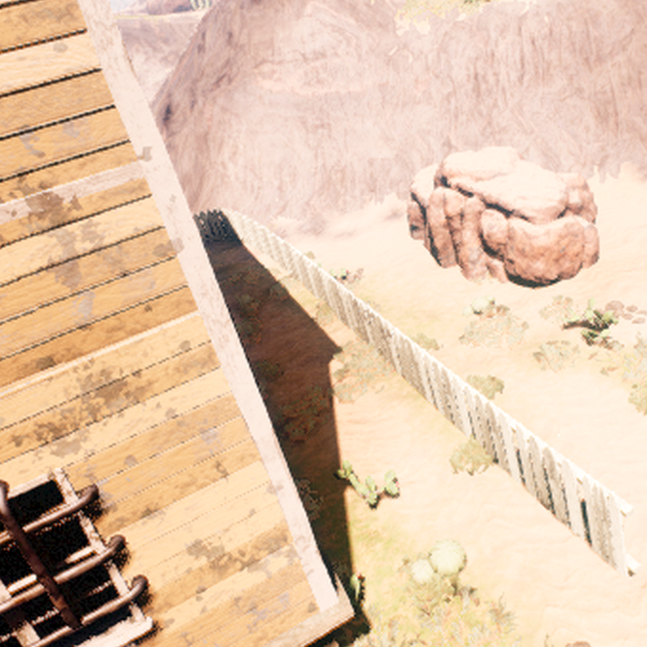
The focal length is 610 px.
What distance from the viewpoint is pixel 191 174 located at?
22291 mm

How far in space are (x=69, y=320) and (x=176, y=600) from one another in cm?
239

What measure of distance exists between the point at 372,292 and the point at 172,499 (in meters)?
8.81

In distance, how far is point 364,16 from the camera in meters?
19.2

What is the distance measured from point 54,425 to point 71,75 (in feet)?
7.20

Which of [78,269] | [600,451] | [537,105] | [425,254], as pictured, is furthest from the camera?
[537,105]

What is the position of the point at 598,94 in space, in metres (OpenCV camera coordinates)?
(7.11, -5.93, 14.59)

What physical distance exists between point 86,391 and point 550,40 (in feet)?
50.7

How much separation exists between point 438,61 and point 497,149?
17.6 feet

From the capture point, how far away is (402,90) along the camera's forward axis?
17.7m

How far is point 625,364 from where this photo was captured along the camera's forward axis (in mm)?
8258

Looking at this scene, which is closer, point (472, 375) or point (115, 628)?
point (115, 628)

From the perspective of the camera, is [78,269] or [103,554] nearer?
[78,269]

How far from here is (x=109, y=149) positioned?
3.67 metres

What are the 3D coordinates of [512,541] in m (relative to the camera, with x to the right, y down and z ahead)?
(2.08, 2.31, 6.76)

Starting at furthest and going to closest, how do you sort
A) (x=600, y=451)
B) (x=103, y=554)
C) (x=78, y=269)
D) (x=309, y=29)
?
1. (x=309, y=29)
2. (x=600, y=451)
3. (x=103, y=554)
4. (x=78, y=269)

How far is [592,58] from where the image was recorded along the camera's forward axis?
47.7 feet

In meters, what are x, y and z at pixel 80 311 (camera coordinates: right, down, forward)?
(-1.50, -0.11, 3.96)

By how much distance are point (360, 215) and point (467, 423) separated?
10.3m

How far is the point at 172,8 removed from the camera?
58.2 meters

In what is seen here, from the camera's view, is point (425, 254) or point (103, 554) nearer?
point (103, 554)

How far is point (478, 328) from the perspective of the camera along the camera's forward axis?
10.4 meters

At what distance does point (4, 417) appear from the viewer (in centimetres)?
404
